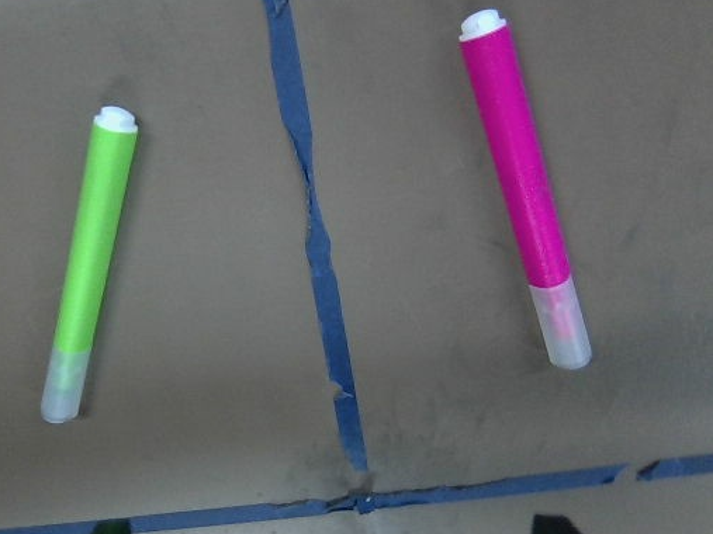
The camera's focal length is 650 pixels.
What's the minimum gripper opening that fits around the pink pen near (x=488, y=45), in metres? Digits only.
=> 0.015
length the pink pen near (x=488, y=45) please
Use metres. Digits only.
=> 0.135
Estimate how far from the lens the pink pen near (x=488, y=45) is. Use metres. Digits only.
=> 0.208
